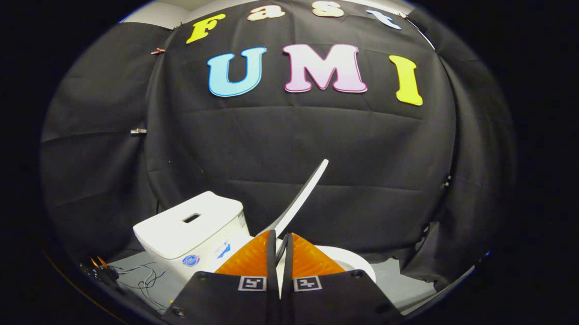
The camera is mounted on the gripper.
From the black cloth wall @ <307, 145> to the surface at <189, 173> it is 70.5 centimeters.
From the surface at <338, 134> to the surface at <291, 277> it is 63.9 centimeters.
From the surface at <269, 102> to the surface at <381, 80> it is 51.4 centimeters.
From the surface at <347, 89> to the surface at <348, 51> it is 24.1 centimeters.
From the lens, the black cloth wall @ <307, 145> is about 67.8 centimeters away.
In this image, the depth of the surface at <381, 80> is roughly 55.5 centimeters.
In this image, the depth of the surface at <338, 134> is roughly 64.3 centimeters.
